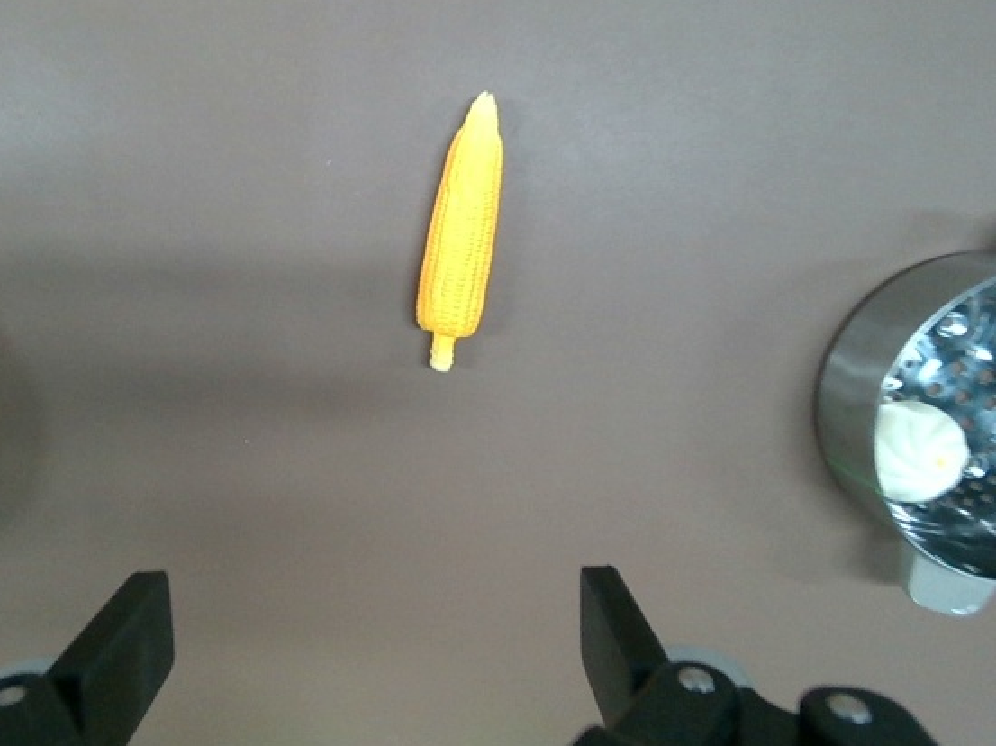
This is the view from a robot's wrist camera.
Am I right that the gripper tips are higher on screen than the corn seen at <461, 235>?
No
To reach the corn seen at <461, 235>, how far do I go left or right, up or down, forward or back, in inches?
Right 1.6 inches / up 3.3 inches / forward 13.8 inches
